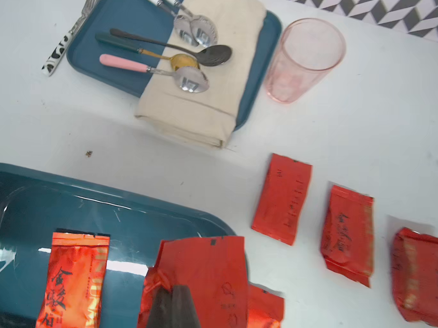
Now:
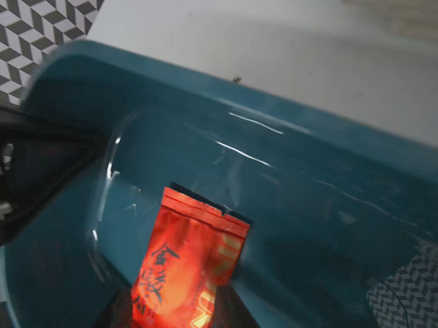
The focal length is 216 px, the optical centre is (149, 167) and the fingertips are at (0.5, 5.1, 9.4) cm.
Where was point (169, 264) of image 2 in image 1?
[66, 281]
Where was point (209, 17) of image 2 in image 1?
[59, 109]
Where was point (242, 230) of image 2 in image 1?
[106, 241]
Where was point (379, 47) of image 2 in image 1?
[156, 137]
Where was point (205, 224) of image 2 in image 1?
[84, 246]
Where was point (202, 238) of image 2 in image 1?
[84, 255]
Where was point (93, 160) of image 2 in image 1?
out of view
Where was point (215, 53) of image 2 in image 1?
[70, 134]
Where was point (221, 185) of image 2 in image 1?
[88, 221]
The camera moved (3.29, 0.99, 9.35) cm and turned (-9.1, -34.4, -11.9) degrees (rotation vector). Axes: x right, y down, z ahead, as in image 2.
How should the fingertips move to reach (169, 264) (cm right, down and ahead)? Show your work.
Same point in image 1: (66, 281)
Lens distortion: small, but non-square pixels can throw off triangulation
Depth ~ 11.2 cm
Right of the camera ~ 1.0 cm
Down from the camera ~ 4.7 cm
Offset = (right, down, depth) - fingertips = (1.0, 4.7, 11.2) - (0.5, 5.1, 9.4) = (0.5, -0.4, 1.8) cm
Would closing now pinch that exact spot? no
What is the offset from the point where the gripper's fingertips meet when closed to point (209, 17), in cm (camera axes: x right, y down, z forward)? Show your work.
Same point in image 1: (59, 109)
Lens distortion: small, but non-square pixels can throw off triangulation
Depth ~ 23.1 cm
Right of the camera ~ 6.3 cm
Down from the camera ~ -15.1 cm
Offset = (right, down, depth) - fingertips = (6.3, -15.1, 23.1) - (0.5, 5.1, 9.4) = (5.8, -20.2, 13.7) cm
Would closing now pinch that exact spot? no
